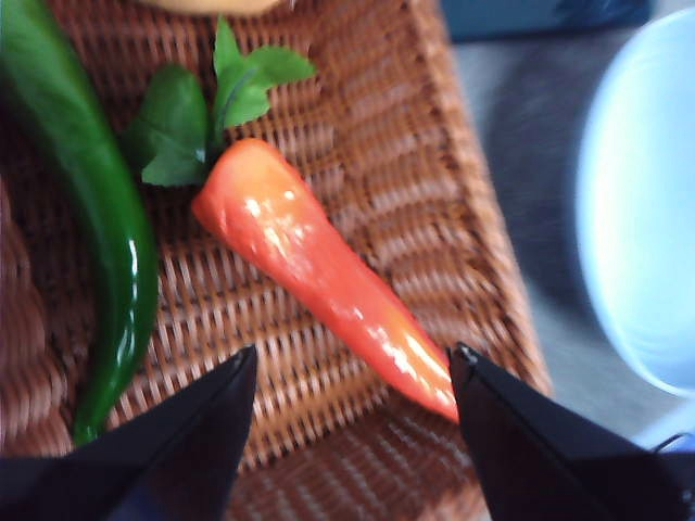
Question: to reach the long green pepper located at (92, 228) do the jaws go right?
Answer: No

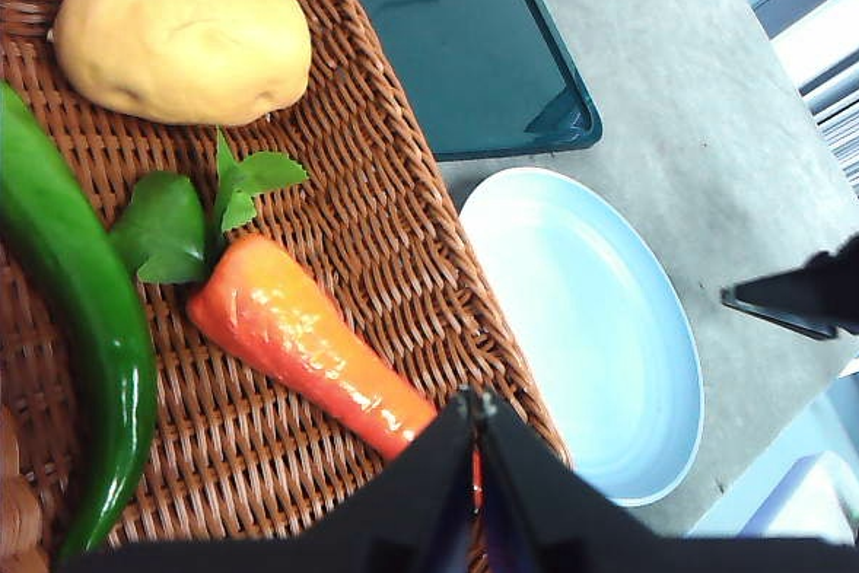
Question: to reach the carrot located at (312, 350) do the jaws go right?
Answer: No

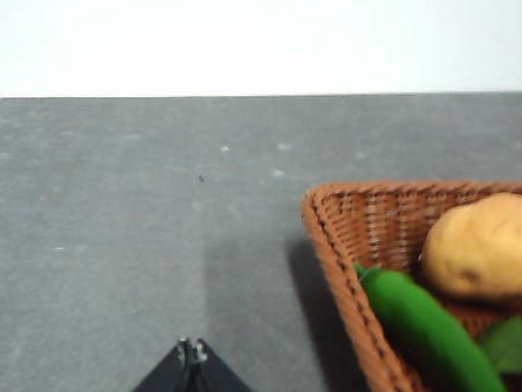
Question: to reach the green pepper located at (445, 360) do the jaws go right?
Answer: Yes

